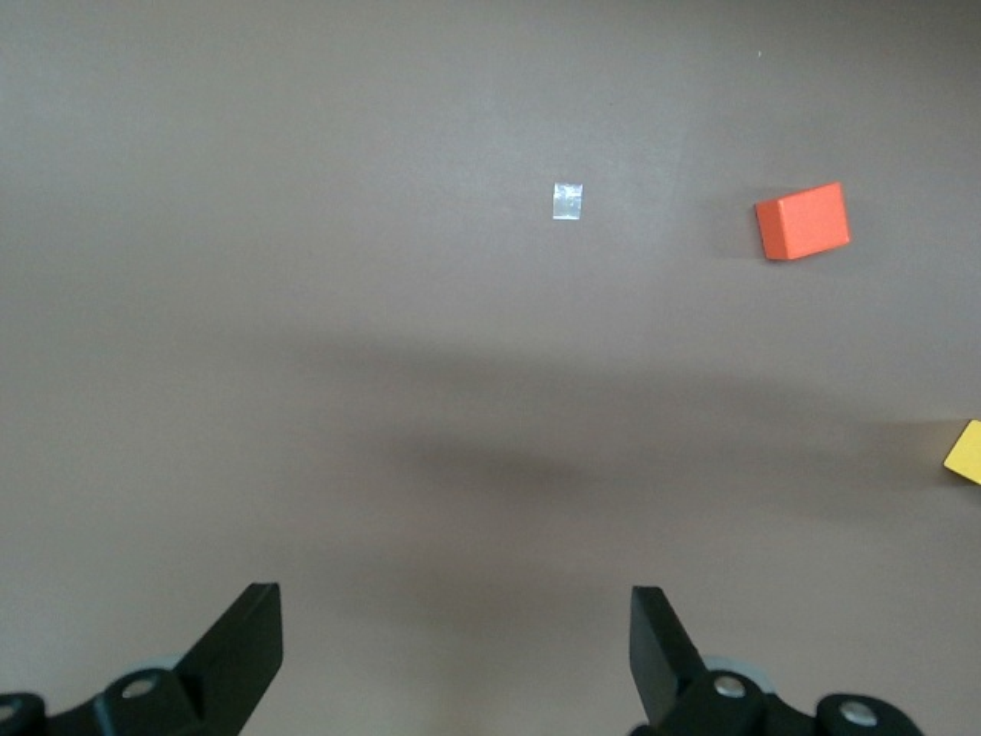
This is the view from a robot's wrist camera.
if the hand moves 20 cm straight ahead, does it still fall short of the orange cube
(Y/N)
Y

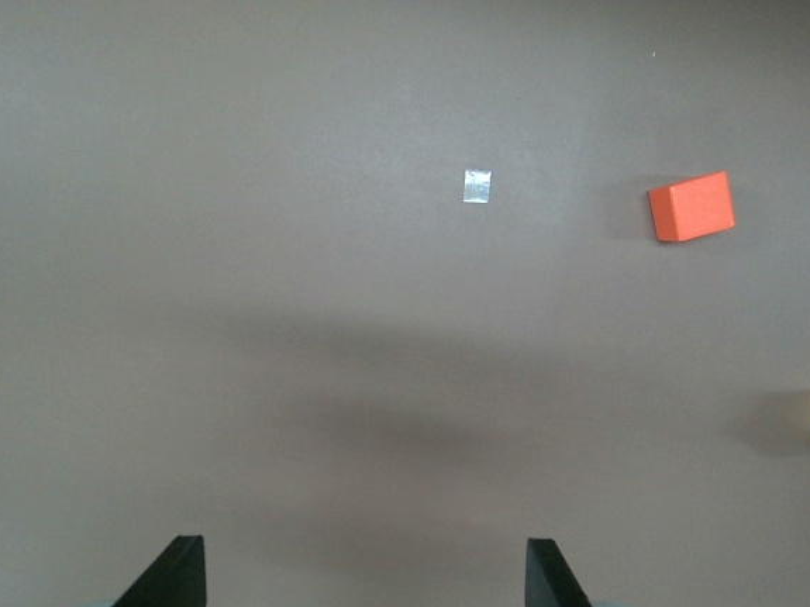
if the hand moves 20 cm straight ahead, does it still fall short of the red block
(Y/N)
Y

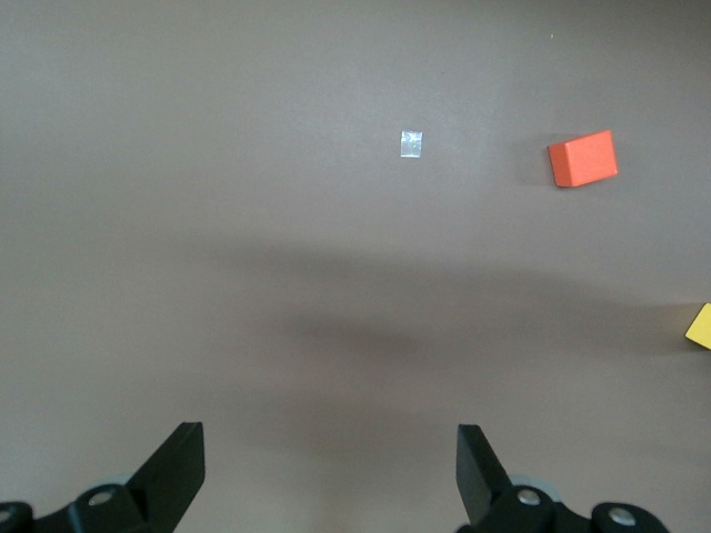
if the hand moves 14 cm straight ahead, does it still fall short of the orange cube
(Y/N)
Y

